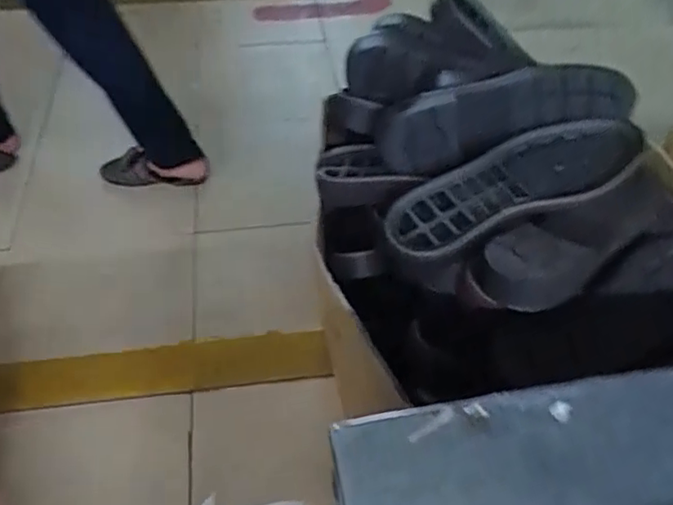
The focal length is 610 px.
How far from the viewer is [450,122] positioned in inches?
24.75

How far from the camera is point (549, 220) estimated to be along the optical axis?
0.59 metres

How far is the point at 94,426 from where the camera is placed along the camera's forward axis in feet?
3.53

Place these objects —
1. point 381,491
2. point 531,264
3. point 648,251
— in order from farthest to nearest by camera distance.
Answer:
point 648,251
point 531,264
point 381,491

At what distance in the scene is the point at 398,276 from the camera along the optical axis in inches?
28.87

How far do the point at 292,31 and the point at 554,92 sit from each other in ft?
4.21

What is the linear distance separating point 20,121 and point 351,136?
4.288 feet

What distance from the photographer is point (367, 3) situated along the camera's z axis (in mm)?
1822

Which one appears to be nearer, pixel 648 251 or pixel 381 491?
pixel 381 491

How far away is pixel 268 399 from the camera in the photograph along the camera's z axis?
1116 millimetres

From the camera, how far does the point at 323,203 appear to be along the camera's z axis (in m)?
0.71

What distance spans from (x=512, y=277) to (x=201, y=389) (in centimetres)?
75.7

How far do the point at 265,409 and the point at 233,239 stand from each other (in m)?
0.42

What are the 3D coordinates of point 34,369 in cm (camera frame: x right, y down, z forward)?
(-54.3, 21.1, 110.3)

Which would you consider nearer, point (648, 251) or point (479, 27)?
point (648, 251)

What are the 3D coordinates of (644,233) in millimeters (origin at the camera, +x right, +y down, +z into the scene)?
(297, -19, 592)

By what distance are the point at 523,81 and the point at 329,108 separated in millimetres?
290

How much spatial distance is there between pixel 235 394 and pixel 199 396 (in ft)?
0.21

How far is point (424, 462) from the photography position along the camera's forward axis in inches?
12.75

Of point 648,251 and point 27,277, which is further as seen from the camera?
point 27,277

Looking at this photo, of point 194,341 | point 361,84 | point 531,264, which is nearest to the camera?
point 531,264

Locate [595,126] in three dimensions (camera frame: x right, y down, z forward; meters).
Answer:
(0.266, -0.130, 0.630)

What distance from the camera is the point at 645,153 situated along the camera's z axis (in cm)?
60.0
